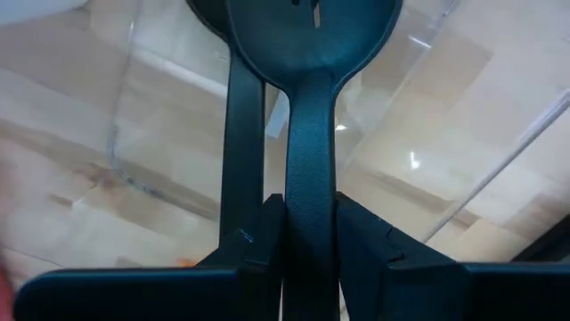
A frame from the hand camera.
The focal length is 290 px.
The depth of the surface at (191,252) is 24.3 centimeters.
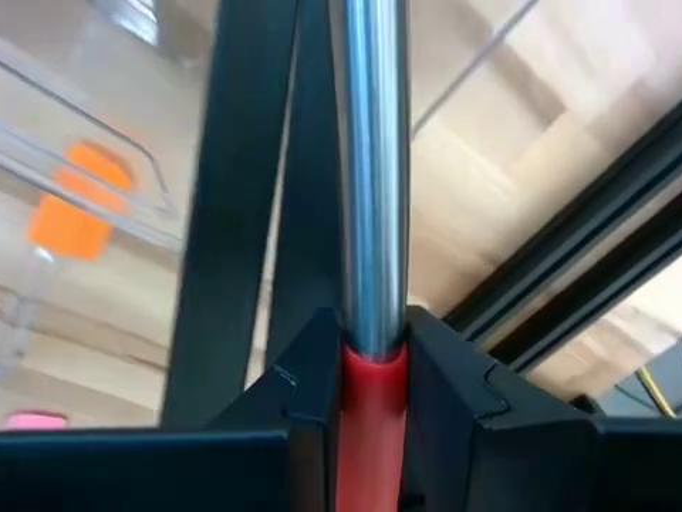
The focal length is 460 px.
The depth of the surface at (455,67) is 21.2 centimeters.
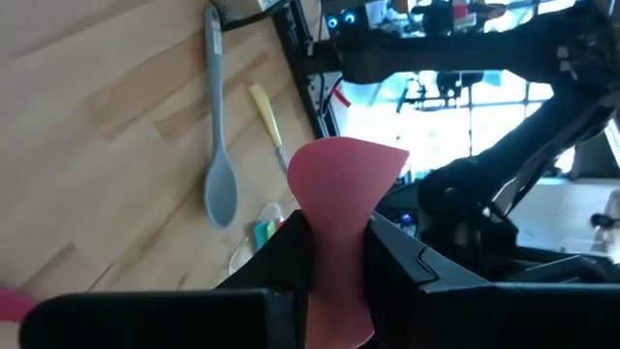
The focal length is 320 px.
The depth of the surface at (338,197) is 8.8 centimeters.
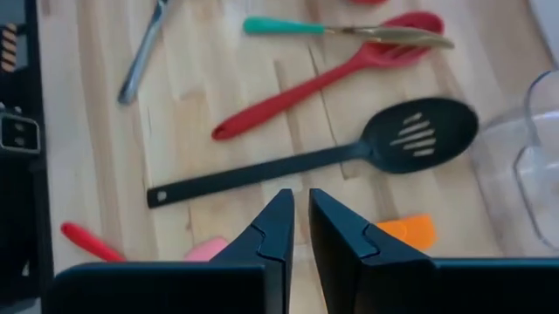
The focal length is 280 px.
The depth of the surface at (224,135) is 31.8 centimeters.
